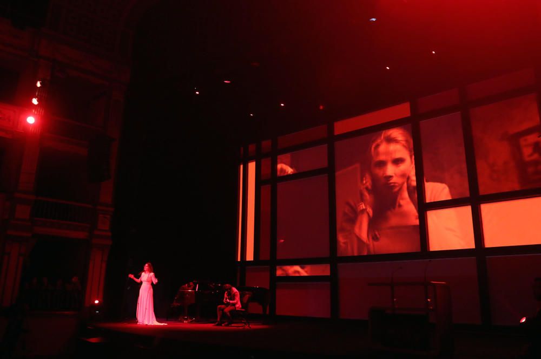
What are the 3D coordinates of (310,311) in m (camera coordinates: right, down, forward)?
(0.94, 3.05, 9.40)

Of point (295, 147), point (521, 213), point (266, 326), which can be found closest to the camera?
point (521, 213)

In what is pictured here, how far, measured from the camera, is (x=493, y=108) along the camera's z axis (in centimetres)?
766

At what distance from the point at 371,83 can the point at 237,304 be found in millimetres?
5561

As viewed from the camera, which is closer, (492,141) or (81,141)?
(492,141)

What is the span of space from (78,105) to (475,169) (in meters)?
10.7

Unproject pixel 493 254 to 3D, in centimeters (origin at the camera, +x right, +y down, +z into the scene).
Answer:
(395, 132, 718)

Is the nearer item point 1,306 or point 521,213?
point 521,213

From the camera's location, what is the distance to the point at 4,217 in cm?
951

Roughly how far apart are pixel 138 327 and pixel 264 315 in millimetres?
2724

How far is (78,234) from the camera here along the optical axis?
1033 cm

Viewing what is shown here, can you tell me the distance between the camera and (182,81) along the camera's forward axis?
34.4 ft

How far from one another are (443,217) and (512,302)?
183cm

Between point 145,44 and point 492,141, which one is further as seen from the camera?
point 145,44

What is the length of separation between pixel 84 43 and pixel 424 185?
9.50 meters

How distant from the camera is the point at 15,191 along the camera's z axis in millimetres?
9586

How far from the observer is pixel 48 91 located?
10.5 metres

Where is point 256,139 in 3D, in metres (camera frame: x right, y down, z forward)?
(-0.41, -1.13, 11.55)

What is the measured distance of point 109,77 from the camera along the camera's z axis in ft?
37.3

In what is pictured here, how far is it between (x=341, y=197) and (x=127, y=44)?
755cm

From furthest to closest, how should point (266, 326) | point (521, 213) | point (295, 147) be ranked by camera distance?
point (295, 147) > point (266, 326) > point (521, 213)

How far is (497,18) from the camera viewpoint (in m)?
6.96

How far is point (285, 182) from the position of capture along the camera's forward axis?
10.6 meters
